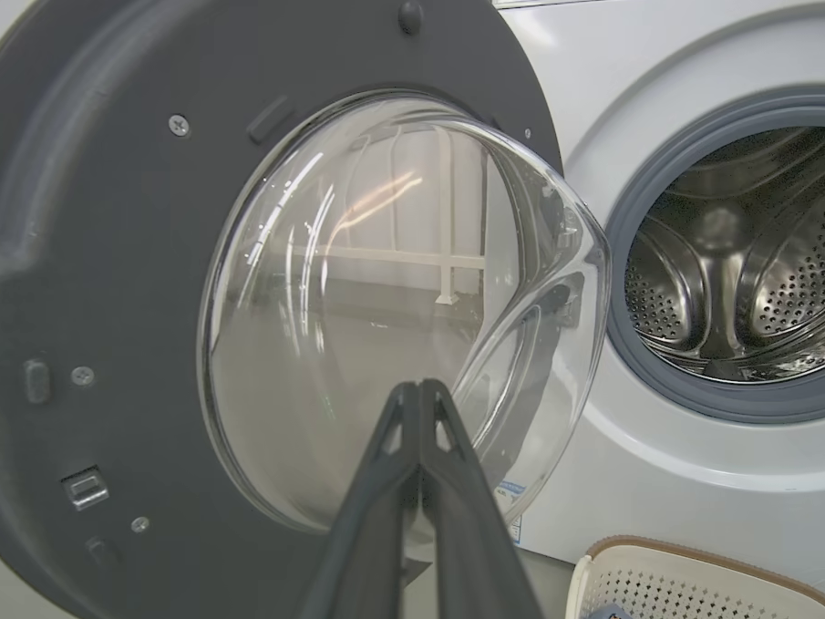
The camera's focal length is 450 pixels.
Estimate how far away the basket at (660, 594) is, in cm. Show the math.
True size: about 26.7 cm
Opposite edges: (568, 594), (824, 594)
Size in the image = 824 - 568 = 256 px
Distance from the camera = focal length * true size / size in the image = 450 * 26.7 / 256 = 46.9 cm
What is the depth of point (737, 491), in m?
0.489
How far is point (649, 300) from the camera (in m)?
0.741
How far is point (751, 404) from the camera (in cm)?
46.9
